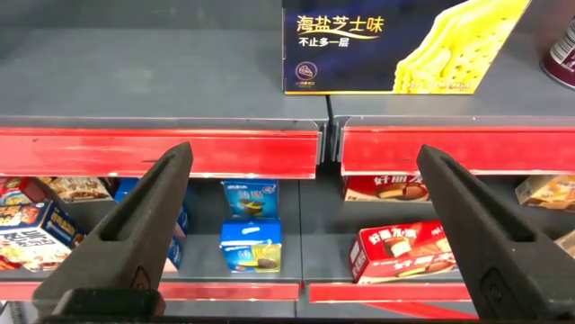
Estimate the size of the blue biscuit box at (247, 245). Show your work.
Actual size ~ 9.6 cm
Edges: (220, 245), (280, 245)
Size in the image = 280 - 220 = 60 px
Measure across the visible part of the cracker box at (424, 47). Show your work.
Actual size ~ 16.0 cm
Edges: (284, 47), (500, 47)
Size in the image = 500 - 284 = 216 px
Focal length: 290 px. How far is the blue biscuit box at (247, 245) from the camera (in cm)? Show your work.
Depth = focal length * actual size / size in the image = 290 * 9.6 / 60 = 46.4 cm
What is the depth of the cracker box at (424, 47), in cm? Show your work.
Depth = focal length * actual size / size in the image = 290 * 16.0 / 216 = 21.5 cm
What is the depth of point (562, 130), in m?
0.23
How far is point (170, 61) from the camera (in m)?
0.28
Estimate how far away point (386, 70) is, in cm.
23.2
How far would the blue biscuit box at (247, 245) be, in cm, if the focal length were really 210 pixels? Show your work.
Depth = focal length * actual size / size in the image = 210 * 9.6 / 60 = 33.6 cm
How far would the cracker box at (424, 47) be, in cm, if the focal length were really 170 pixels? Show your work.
Depth = focal length * actual size / size in the image = 170 * 16.0 / 216 = 12.6 cm
